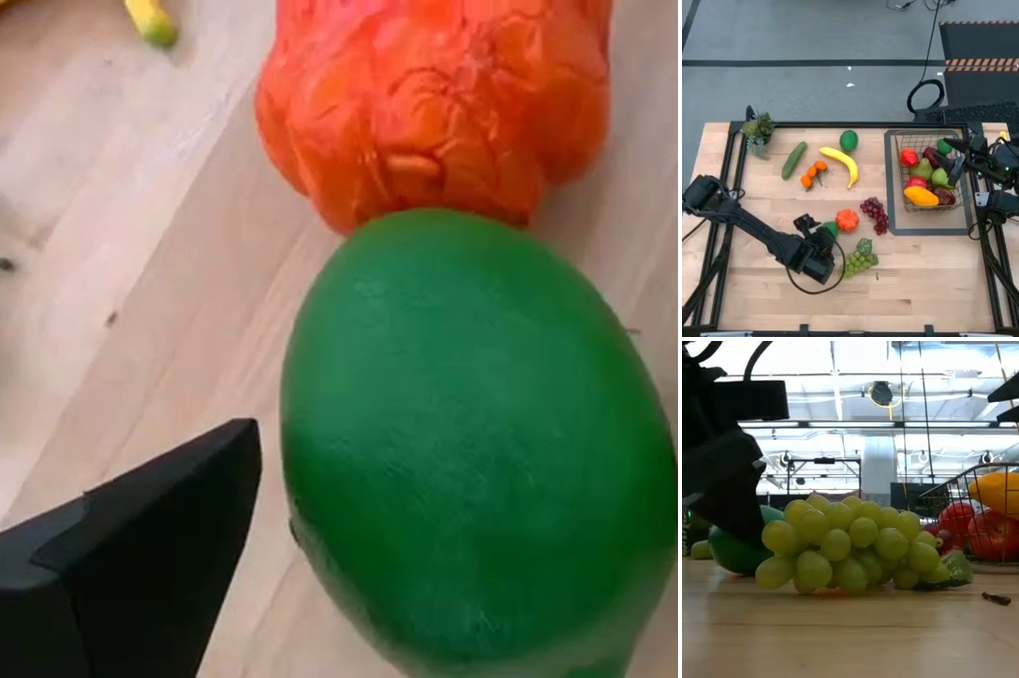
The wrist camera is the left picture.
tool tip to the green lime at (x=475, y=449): 2.3 cm.
